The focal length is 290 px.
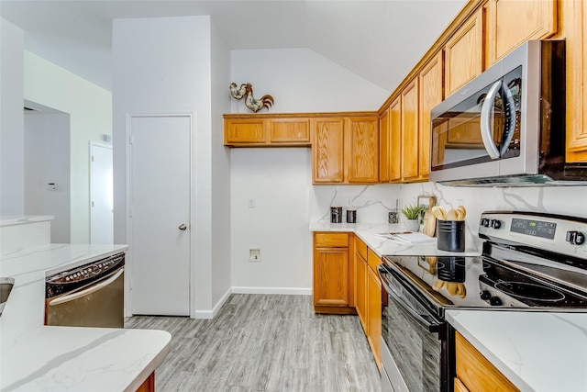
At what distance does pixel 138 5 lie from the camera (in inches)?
110

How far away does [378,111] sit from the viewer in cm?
319

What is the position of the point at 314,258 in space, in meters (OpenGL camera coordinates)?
(0.21, -0.64, -3.01)

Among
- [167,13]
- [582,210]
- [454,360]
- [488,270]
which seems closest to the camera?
[454,360]

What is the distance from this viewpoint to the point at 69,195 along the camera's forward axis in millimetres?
4414

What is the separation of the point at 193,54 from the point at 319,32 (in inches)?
52.2

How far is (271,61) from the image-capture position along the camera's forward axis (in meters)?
3.65

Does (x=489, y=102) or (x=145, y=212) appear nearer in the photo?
(x=489, y=102)

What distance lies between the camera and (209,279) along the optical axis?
2.97m

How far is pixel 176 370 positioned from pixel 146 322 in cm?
96

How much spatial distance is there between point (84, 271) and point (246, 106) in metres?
2.60

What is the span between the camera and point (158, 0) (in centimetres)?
273

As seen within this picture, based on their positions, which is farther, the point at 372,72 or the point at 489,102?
the point at 372,72

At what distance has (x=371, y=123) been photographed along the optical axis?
324cm

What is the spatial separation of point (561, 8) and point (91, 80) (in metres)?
5.72

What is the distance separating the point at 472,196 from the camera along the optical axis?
195cm

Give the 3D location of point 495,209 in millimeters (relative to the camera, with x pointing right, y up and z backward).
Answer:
(1155, -79, -1682)

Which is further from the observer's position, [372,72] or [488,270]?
[372,72]

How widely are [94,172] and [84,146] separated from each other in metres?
0.44

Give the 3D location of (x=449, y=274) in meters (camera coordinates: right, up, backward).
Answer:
(0.70, -0.35, -1.31)

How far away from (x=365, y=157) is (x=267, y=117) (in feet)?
3.88

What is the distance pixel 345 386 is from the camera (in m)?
1.91

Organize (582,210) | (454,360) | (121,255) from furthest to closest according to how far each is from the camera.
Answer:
(121,255) > (582,210) > (454,360)
